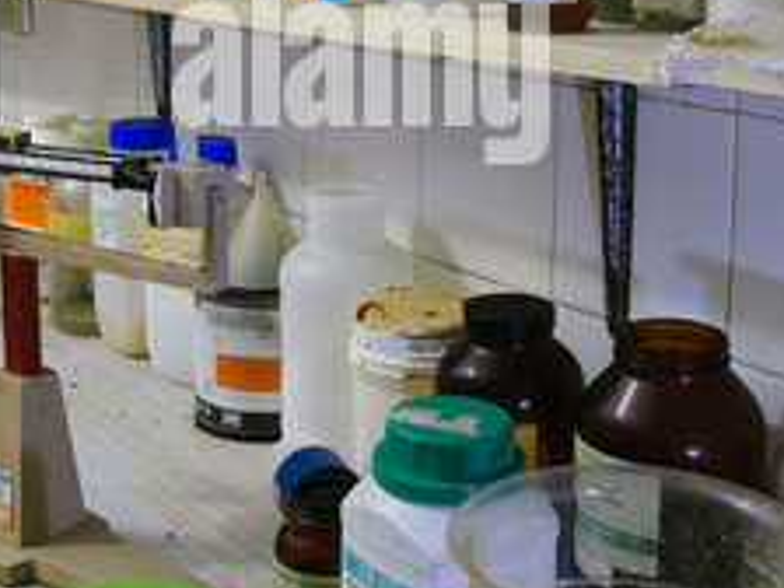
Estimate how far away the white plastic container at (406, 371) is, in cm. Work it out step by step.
Edge pixels: (400, 285), (363, 474)
True size ≈ 18.3 cm
Size in pixels = sqrt((400 - 363)^2 + (474 - 285)^2) = 193 px
Focal length ≈ 1340 px
Depth = focal length * true size / size in pixels = 1340 * 18.3 / 193 = 127.1 cm
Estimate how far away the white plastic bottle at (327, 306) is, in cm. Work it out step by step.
Edge pixels: (368, 183), (301, 445)
True size ≈ 29.1 cm
Size in pixels = sqrt((368 - 301)^2 + (445 - 183)^2) = 270 px
Depth = focal length * true size / size in pixels = 1340 * 29.1 / 270 = 144.4 cm
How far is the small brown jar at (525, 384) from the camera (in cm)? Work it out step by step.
Edge pixels: (528, 293), (529, 471)
True size ≈ 15.1 cm
Size in pixels = sqrt((529 - 528)^2 + (471 - 293)^2) = 178 px
Depth = focal length * true size / size in pixels = 1340 * 15.1 / 178 = 113.7 cm
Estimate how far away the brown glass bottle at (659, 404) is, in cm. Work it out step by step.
Edge pixels: (575, 428), (768, 428)
True size ≈ 15.0 cm
Size in pixels = 768 - 575 = 193 px
Depth = focal length * true size / size in pixels = 1340 * 15.0 / 193 = 104.1 cm
